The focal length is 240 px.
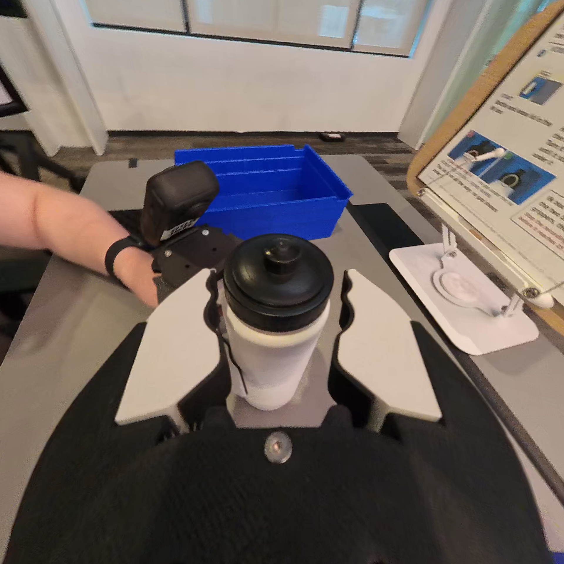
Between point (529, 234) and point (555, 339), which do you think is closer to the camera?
point (529, 234)

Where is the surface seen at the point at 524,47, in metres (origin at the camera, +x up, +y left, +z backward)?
(0.276, -0.285, -0.278)

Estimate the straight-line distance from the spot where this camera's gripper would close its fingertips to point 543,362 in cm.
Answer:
45.7

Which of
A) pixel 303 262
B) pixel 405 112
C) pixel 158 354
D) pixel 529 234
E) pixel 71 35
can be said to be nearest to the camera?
pixel 158 354

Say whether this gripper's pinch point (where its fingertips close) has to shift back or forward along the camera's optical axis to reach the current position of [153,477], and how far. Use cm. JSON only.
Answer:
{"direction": "back", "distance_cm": 10.0}

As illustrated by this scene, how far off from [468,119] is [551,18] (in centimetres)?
10.2

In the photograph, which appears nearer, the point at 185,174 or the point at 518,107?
the point at 185,174

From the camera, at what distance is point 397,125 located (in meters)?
3.00

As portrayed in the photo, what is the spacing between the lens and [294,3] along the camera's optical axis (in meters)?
2.03

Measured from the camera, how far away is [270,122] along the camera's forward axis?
2.59 metres

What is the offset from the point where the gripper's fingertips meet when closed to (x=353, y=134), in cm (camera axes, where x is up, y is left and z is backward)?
(186.6, -91.1, -284.9)

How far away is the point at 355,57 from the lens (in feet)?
7.79

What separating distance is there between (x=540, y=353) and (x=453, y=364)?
450 millimetres

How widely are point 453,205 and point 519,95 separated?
0.13m

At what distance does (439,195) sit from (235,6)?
2.75m

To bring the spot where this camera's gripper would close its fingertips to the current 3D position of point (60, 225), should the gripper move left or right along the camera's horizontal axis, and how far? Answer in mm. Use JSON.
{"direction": "left", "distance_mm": 300}

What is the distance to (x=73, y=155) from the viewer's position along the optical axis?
2.02m

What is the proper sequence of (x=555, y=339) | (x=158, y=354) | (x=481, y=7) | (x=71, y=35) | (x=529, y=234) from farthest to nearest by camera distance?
(x=481, y=7)
(x=71, y=35)
(x=555, y=339)
(x=529, y=234)
(x=158, y=354)

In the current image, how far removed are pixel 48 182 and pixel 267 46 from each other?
214.5 centimetres

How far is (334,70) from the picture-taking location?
2403mm

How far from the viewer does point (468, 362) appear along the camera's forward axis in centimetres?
33.8

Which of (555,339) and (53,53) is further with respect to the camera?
(53,53)

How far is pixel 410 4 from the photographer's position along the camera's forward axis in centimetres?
223.3

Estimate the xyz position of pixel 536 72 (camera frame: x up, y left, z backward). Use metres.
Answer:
(0.237, -0.287, -0.268)

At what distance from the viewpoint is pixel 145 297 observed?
263mm

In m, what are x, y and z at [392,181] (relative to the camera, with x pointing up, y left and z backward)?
(0.956, -1.057, -2.261)

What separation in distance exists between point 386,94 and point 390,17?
60.3 cm
